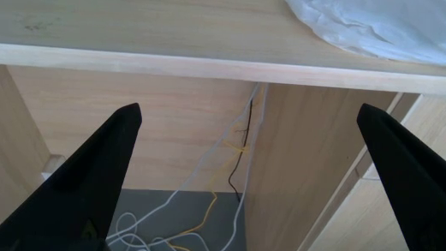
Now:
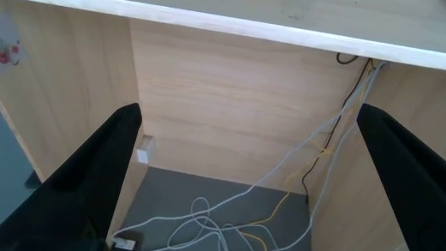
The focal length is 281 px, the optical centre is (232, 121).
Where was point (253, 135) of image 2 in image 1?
[170, 141]
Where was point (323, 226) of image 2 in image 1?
[251, 227]
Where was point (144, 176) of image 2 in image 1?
hidden
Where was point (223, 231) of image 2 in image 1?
[152, 247]
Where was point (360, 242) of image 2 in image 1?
[272, 246]
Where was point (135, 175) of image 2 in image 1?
hidden
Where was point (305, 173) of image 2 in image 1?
[230, 172]
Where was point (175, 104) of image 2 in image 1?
[74, 117]
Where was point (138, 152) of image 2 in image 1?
[42, 174]
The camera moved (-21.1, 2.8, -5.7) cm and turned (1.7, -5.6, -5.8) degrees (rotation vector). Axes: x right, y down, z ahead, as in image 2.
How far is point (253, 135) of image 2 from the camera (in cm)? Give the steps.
Match in image 1: (170, 141)
Lens distortion: small
Without the rotation = (170, 141) rotated by (-1.7, 5.6, 5.8) degrees = (196, 144)
Disparity in x = 196 - 253 = -57 px
Pixels from centre = 196 - 232 = -36 px
Depth = (focal length * move right - pixels from centre * move ahead) / disparity = (281 * (-21.1) - (-36) * (-5.7)) / (-57) = (-5929.1 - 205.2) / (-57) = -6134.3 / (-57) = 107.6 cm
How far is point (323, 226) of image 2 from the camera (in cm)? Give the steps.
Match in image 1: (251, 227)
Lens distortion: small
Without the rotation = (251, 227) rotated by (-1.7, 5.6, 5.8) degrees = (268, 241)
Disparity in x = 268 - 323 = -55 px
Pixels from centre = 268 - 232 = 36 px
Depth = (focal length * move right - pixels from centre * move ahead) / disparity = (281 * (-21.1) - 36 * (-5.7)) / (-55) = (-5929.1 - (-205.2)) / (-55) = -5723.9 / (-55) = 104.1 cm
